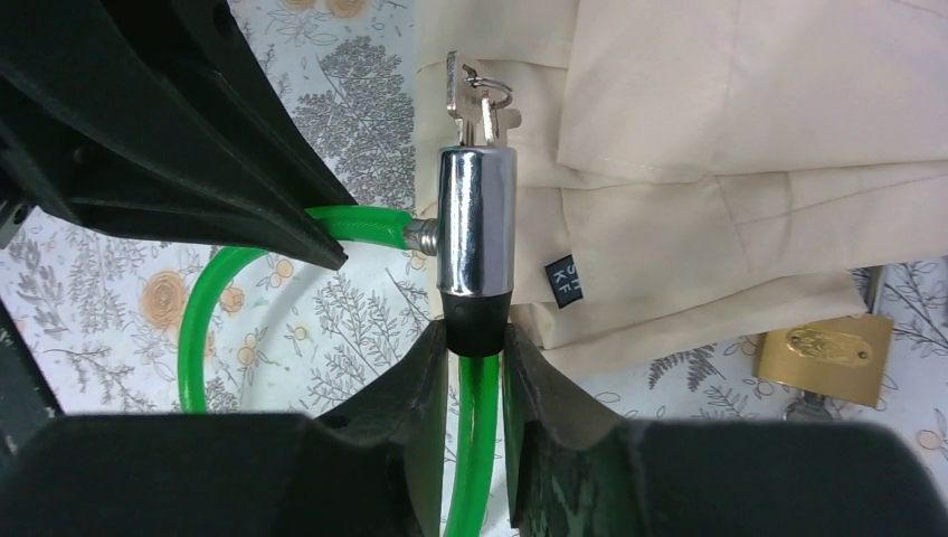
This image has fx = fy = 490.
How far forward of the tool tip is the beige cloth seen at (695, 92), along the tool axis?
a) 36 cm
b) 19 cm
c) 10 cm
c
In which direction and by how much should the end effector translate sideways to align with the beige cloth seen at (695, 92)?
a) right 9 cm
b) left 9 cm
a
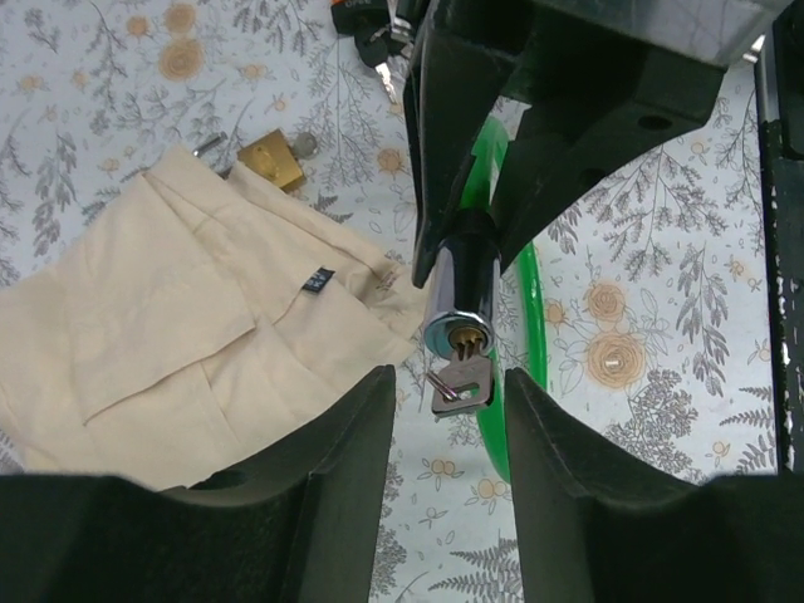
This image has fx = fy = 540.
How far forward of the tool tip is the small brass padlock, along the tool axis?
a) 14 cm
b) 28 cm
c) 39 cm
d) 20 cm
b
In which direction and by how much should the end effector translate sideways to align with the beige cloth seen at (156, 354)?
a) left 19 cm
b) right 19 cm
a
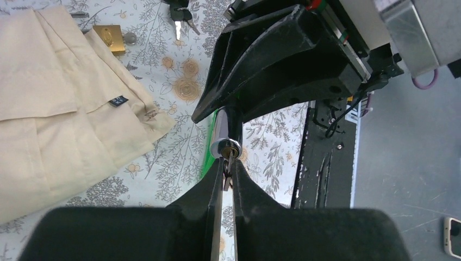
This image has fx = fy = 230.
How far forward of the tool tip is the brass padlock, along the tool axis?
a) 44 cm
b) 27 cm
b
In which direction and by how much should the end effector translate sideways to align with the key seen at (187, 14)?
a) left 8 cm
b) right 8 cm
a
